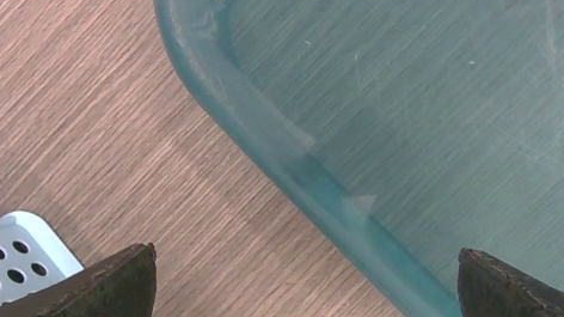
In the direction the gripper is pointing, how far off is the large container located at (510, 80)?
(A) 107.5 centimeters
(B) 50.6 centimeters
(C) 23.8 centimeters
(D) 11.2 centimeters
D
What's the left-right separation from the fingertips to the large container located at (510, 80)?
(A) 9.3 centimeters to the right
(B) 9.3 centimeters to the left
A
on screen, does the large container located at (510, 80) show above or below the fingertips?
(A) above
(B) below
A
